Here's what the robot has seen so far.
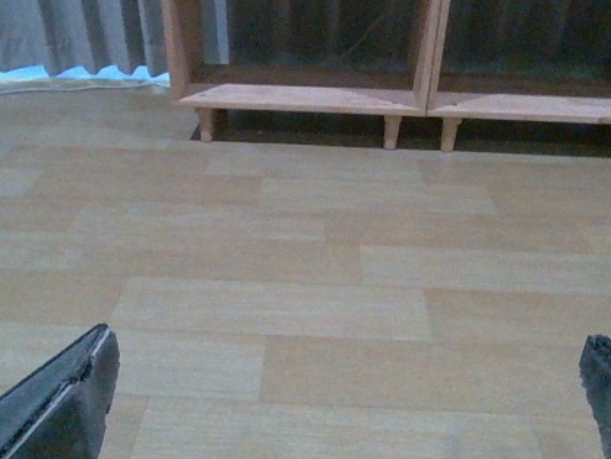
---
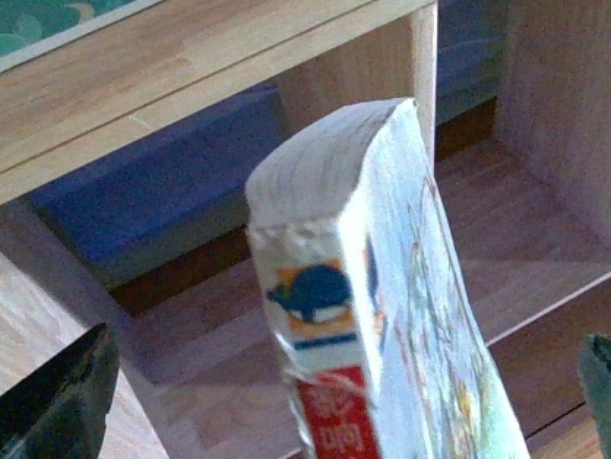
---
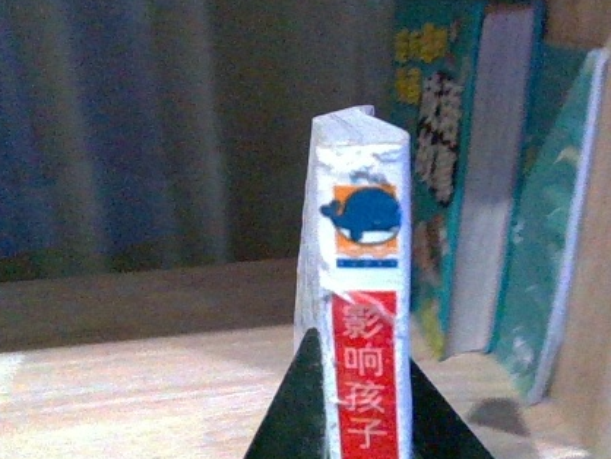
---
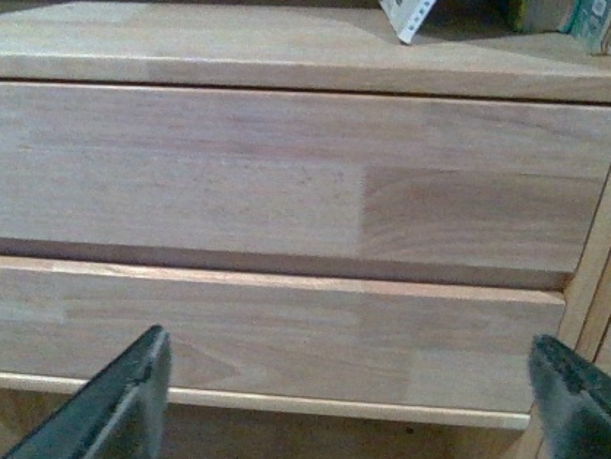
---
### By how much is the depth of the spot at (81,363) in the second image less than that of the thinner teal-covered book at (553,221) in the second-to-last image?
26.2 centimetres

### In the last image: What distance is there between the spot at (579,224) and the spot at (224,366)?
approximately 31.5 centimetres

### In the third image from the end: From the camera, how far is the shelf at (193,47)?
approximately 25.7 centimetres

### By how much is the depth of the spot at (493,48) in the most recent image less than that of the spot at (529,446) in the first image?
29.2 centimetres

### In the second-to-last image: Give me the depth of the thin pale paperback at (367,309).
approximately 6.4 centimetres

